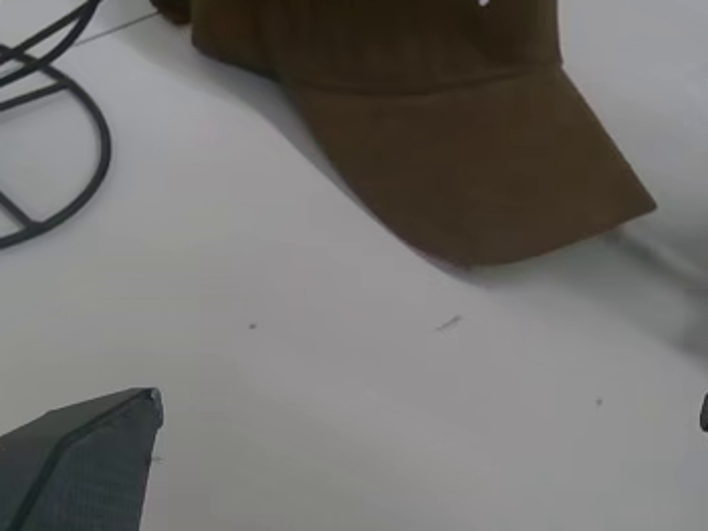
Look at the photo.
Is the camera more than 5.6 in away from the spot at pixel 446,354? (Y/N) Y.
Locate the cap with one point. 402,33
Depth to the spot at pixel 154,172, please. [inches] I'd estimate 12.2 in.
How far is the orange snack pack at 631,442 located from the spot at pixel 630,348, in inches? I don't see an orange snack pack.
